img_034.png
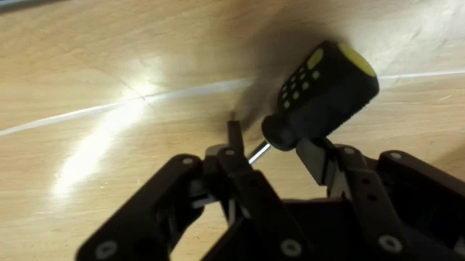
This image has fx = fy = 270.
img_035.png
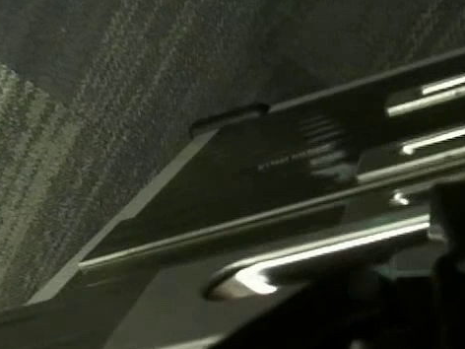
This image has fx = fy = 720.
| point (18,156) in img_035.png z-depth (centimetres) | 129.3 |
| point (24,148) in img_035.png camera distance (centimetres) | 128.3 |
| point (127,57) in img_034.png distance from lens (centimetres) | 14.8 |
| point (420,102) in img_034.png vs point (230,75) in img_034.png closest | point (230,75) in img_034.png |
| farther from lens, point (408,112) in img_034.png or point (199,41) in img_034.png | point (408,112) in img_034.png |
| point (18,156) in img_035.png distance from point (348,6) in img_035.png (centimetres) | 61.6 |
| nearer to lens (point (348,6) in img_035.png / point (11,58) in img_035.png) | point (348,6) in img_035.png |
